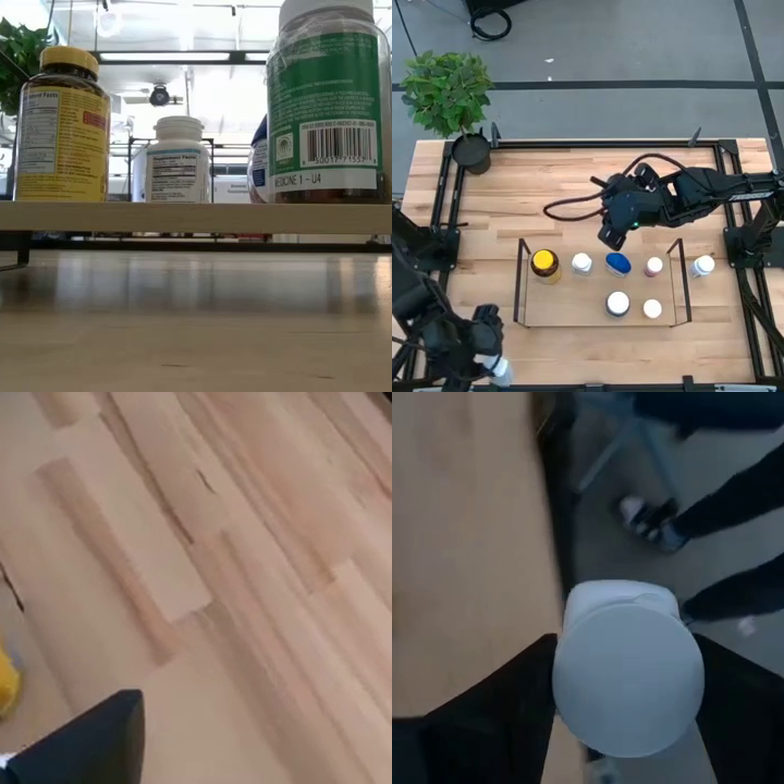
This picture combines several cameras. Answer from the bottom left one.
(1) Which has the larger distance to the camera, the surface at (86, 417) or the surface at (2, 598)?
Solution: The surface at (86, 417).
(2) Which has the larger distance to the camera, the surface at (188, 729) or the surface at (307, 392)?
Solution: The surface at (307, 392).
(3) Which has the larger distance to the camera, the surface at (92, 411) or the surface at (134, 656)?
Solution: The surface at (92, 411).
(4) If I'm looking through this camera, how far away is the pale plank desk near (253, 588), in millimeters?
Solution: 483 millimetres.
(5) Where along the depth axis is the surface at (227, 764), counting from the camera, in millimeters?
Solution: 422 millimetres.
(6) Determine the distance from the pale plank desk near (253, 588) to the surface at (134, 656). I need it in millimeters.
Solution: 109 millimetres.
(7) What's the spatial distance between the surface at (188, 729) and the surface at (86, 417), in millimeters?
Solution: 292 millimetres.
